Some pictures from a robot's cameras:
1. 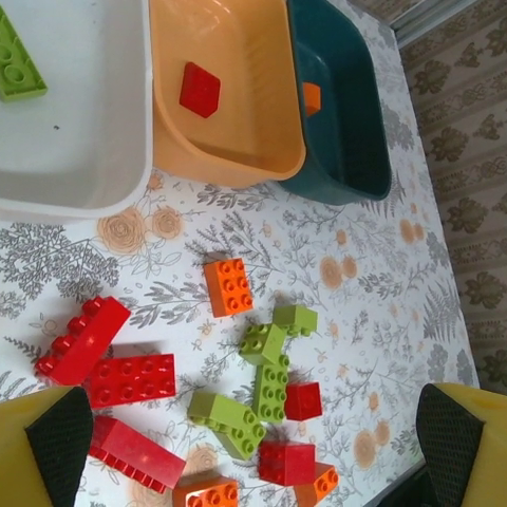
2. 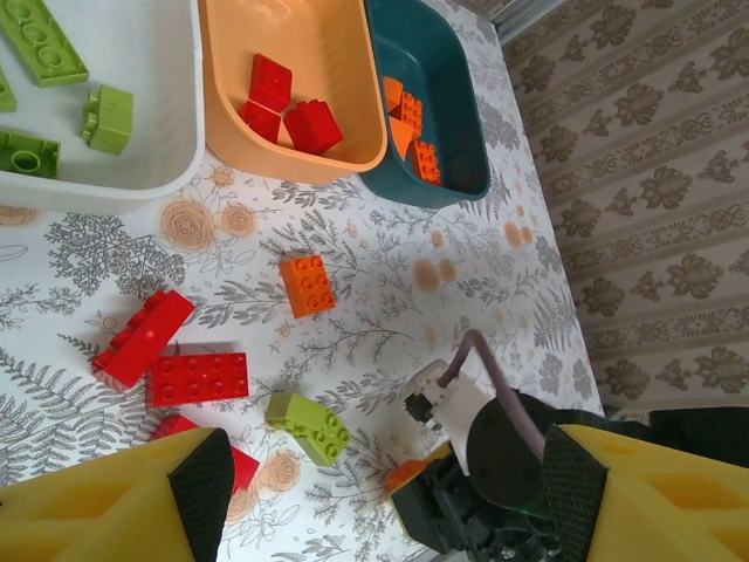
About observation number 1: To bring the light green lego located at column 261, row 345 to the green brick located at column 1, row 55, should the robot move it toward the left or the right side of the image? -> left
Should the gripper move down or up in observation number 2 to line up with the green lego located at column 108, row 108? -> up
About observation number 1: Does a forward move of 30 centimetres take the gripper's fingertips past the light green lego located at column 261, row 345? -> yes
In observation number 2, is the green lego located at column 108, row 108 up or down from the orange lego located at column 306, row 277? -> up
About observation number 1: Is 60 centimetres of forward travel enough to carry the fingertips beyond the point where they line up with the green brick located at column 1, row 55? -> yes
